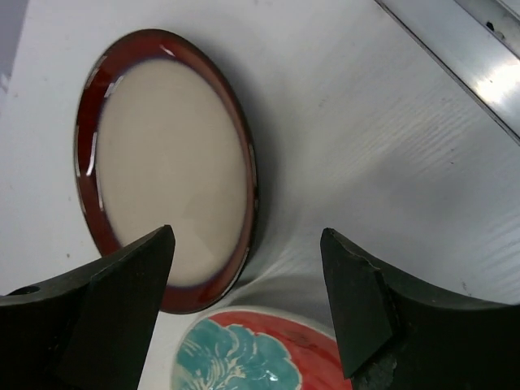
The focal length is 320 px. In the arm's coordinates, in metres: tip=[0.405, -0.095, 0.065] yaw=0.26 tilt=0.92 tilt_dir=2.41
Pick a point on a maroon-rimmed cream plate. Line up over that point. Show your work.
Maroon-rimmed cream plate: pixel (166, 162)
Spot straight below the gripper: (299, 217)
Error right in the image ≈ -0.114 m
Error up in the image ≈ 0.029 m
Image right, in the arm's axes = (cos(yaw), sin(yaw)) = (cos(0.26), sin(0.26)) = (0.966, 0.257)
Image up, in the arm's axes = (-sin(yaw), cos(yaw)) = (-0.257, 0.966)
Move = error right * image right + error up * image up = -0.114 * (0.966, 0.257) + 0.029 * (-0.257, 0.966) = (-0.118, -0.001) m
New position = tip + move = (0.405, -0.095) + (-0.118, -0.001) = (0.287, -0.096) m
Distance to move = sqrt((-0.118)^2 + (-0.001)^2) = 0.118 m
Lined up already (within 0.02 m)? 0.118 >= 0.02, so no
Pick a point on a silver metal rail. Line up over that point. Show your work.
Silver metal rail: pixel (487, 77)
Spot straight below the gripper: (299, 217)
Error right in the image ≈ 0.086 m
Error up in the image ≈ 0.071 m
Image right, in the arm's axes = (cos(yaw), sin(yaw)) = (cos(0.26), sin(0.26)) = (0.966, 0.257)
Image up, in the arm's axes = (-sin(yaw), cos(yaw)) = (-0.257, 0.966)
Move = error right * image right + error up * image up = 0.086 * (0.966, 0.257) + 0.071 * (-0.257, 0.966) = (0.065, 0.091) m
New position = tip + move = (0.405, -0.095) + (0.065, 0.091) = (0.470, -0.004) m
Distance to move = sqrt(0.065^2 + 0.091^2) = 0.112 m
Lined up already (within 0.02 m)? 0.112 >= 0.02, so no
